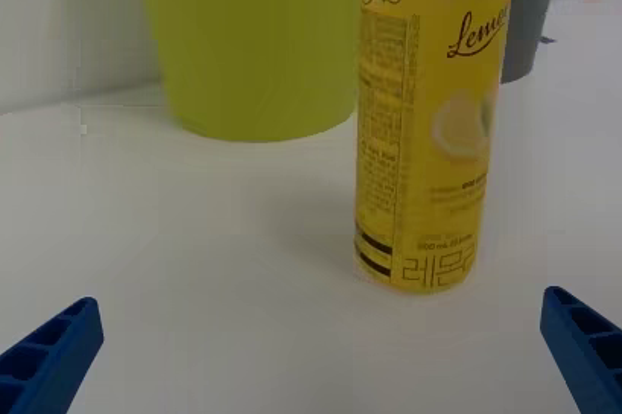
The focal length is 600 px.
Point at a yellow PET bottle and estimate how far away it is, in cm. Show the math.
Position in the image: (431, 107)
Endpoints: (359, 53), (502, 63)
Size in pixels = √((502 - 359)² + (63 - 53)²) = 143 px
Actual size ≈ 6.0 cm
Depth = focal length × actual size / size in pixels = 600 × 6.0 / 143 = 25.2 cm
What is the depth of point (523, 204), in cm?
36.3
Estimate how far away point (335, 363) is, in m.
0.26
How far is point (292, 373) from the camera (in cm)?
24.9
